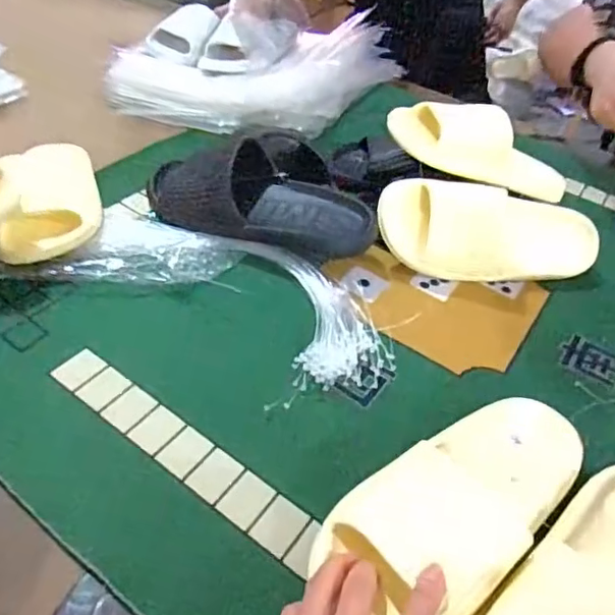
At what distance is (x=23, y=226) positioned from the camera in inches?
21.73

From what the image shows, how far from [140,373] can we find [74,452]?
0.284ft

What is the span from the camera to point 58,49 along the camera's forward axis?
1.09 m

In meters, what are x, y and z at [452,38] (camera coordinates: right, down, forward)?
(0.320, -0.595, 1.284)

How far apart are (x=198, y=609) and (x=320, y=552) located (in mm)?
86

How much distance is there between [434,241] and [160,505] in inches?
14.94

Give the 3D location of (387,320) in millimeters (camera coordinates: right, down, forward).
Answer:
(78, 12, 581)

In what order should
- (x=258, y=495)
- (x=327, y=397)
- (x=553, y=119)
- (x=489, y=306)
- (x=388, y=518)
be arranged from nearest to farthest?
(x=388, y=518) → (x=258, y=495) → (x=327, y=397) → (x=489, y=306) → (x=553, y=119)

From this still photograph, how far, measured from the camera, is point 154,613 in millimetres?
370

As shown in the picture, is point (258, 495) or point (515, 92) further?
point (515, 92)

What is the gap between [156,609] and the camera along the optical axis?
373 millimetres

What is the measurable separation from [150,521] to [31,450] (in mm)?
110

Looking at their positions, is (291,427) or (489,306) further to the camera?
(489,306)

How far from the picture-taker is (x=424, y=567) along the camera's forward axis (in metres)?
0.37

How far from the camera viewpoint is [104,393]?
1.577ft

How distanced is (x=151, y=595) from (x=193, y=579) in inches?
1.11

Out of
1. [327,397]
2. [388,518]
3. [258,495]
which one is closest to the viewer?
[388,518]

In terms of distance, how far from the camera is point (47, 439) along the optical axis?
0.45 meters

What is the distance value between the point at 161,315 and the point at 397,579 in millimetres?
310

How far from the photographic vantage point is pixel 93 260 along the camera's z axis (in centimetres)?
57.0

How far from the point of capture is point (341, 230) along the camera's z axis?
62.8cm

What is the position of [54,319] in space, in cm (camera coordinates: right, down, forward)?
(-23.0, 1.1, 52.0)

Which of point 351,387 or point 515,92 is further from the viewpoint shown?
point 515,92
